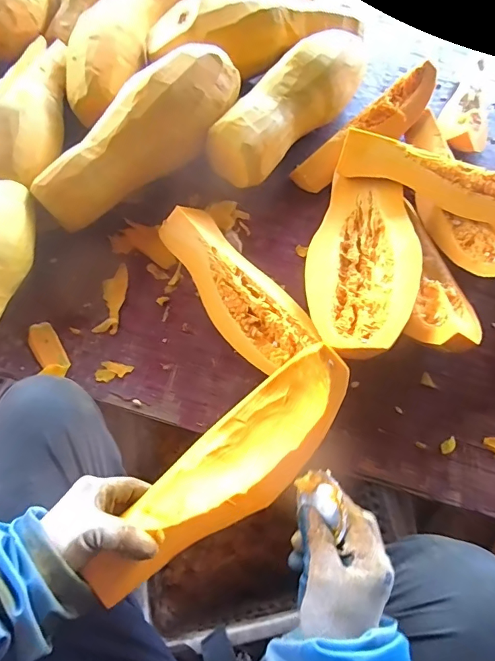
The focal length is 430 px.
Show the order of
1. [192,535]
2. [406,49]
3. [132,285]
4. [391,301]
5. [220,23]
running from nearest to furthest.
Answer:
[192,535]
[391,301]
[132,285]
[220,23]
[406,49]

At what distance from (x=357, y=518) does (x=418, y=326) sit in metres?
0.276

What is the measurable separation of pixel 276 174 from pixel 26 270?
0.419 meters

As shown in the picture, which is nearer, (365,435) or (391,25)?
(365,435)

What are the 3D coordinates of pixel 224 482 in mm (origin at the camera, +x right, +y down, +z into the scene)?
(-23, 152, 433)

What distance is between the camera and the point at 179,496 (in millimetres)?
419

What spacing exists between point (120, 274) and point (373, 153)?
41.7 centimetres

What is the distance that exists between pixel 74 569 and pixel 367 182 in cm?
62.6

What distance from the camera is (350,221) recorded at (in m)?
0.639

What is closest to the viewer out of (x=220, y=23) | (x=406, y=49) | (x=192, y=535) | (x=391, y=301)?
(x=192, y=535)

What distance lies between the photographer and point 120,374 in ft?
1.906

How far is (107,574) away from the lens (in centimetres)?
37.3

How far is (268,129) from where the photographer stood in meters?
0.649

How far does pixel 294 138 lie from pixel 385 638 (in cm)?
66.2

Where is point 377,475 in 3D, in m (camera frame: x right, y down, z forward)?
(0.163, 0.181, 0.541)

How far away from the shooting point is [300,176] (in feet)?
2.327

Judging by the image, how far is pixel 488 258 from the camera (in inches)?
23.93

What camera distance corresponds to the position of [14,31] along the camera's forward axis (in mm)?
733

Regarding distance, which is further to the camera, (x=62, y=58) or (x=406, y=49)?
(x=406, y=49)

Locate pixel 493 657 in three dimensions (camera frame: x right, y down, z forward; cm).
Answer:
(21.0, 27.9, 37.0)

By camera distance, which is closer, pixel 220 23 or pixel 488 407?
pixel 488 407

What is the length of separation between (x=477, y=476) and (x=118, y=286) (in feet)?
1.801

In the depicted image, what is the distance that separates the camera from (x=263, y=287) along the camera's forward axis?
0.591 metres
